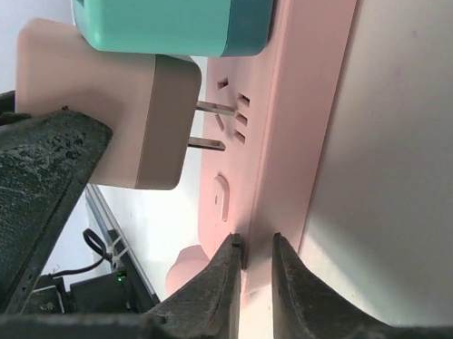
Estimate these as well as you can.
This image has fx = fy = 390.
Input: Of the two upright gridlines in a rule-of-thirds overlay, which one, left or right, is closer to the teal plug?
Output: Left.
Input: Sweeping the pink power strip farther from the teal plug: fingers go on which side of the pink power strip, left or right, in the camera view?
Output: Left.
